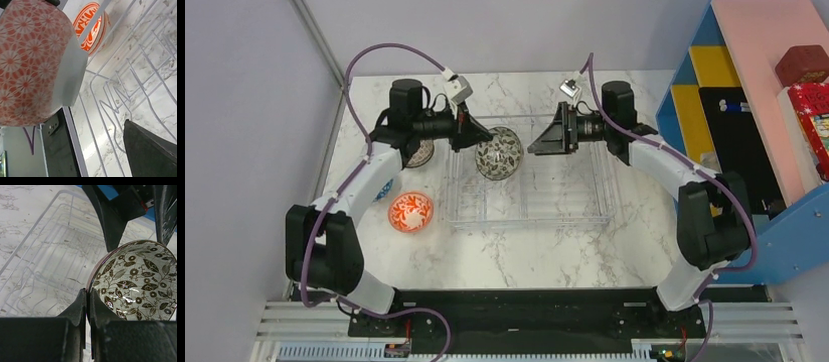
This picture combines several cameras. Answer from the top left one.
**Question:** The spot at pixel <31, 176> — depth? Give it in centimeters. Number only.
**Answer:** 64.7

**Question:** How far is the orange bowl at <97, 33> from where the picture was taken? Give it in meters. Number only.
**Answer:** 0.416

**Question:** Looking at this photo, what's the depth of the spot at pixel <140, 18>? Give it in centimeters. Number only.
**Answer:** 41.1

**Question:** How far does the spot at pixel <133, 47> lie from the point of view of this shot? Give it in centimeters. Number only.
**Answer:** 42.0

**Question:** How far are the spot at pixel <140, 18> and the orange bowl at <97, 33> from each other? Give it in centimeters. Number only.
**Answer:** 8.0

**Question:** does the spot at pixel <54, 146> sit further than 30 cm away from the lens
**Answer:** yes

